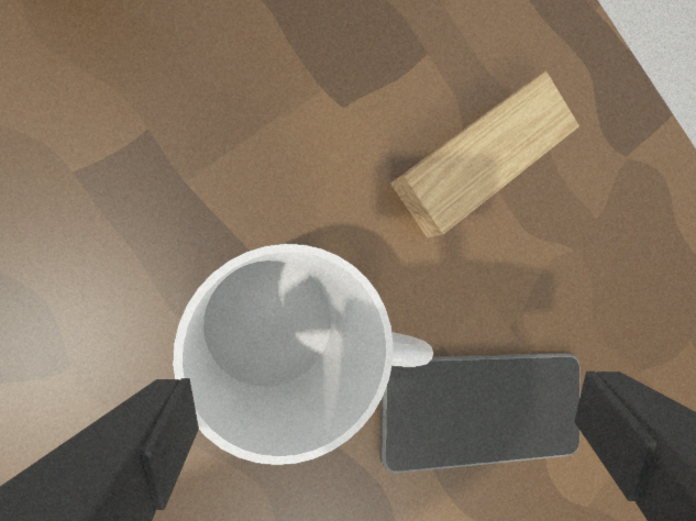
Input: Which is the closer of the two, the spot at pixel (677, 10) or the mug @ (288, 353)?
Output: mug @ (288, 353)
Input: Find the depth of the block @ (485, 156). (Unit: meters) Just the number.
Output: 0.286
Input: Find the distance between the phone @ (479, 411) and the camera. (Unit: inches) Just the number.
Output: 11.7
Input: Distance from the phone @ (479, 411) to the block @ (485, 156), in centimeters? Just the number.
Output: 17.3
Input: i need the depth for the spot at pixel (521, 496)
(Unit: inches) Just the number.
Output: 12.3
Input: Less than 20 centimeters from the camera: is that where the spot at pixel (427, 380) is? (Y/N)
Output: N
